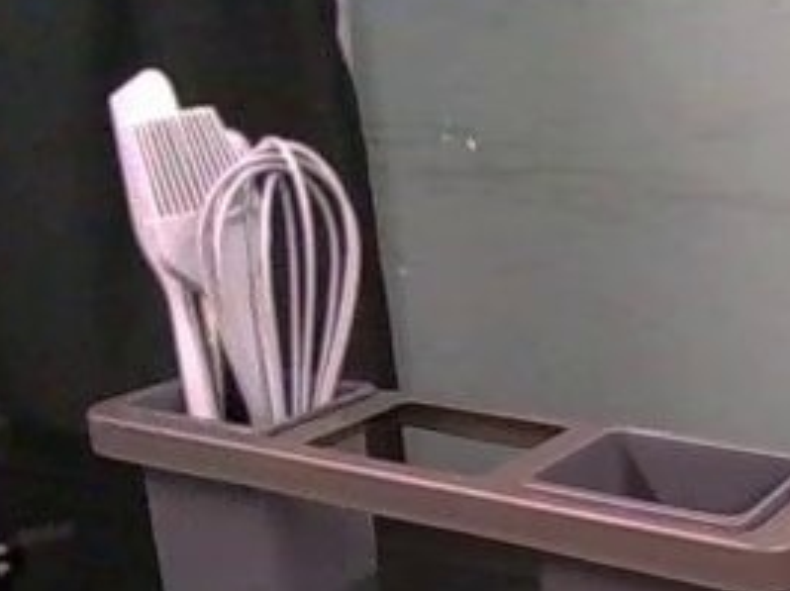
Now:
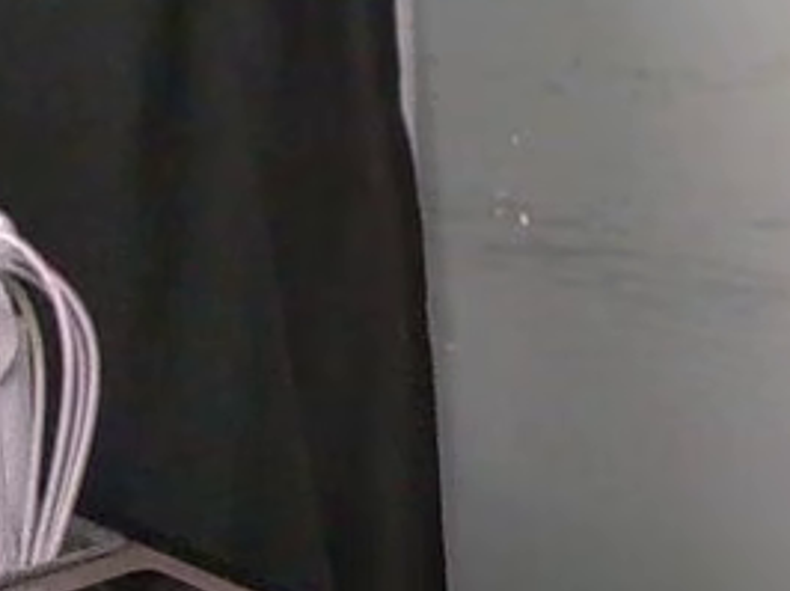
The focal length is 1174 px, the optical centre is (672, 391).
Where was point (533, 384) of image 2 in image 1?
[487, 298]
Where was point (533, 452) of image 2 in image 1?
[490, 361]
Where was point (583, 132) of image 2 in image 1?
[528, 59]
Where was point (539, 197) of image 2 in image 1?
[485, 122]
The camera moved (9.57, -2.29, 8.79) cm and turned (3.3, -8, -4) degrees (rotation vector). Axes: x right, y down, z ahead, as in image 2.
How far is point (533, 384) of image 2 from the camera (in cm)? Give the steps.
Same point in image 1: (487, 298)
Lens distortion: small
Corrected for the turn = (487, 298) rotated by (-3.3, 8, 4) degrees = (657, 360)
Shift in x = 657 - 533 = 124 px
Pixels from centre = 657 - 672 = -15 px
Depth = (focal length × move right - pixels from centre × move ahead) / shift = (1174 × 9.57 - (-15) × 8.79) / 124 = (11235.18 - (-131.85)) / 124 = 11367.03 / 124 = 91.7 cm
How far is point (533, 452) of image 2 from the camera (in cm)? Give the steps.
Same point in image 1: (490, 361)
Lens distortion: small
Corrected for the turn = (490, 361) rotated by (-3.3, 8, 4) degrees = (655, 422)
Shift in x = 655 - 533 = 122 px
Pixels from centre = 655 - 672 = -17 px
Depth = (focal length × move right - pixels from centre × move ahead) / shift = (1174 × 9.57 - (-17) × 8.79) / 122 = (11235.18 - (-149.43)) / 122 = 11384.61 / 122 = 93.3 cm
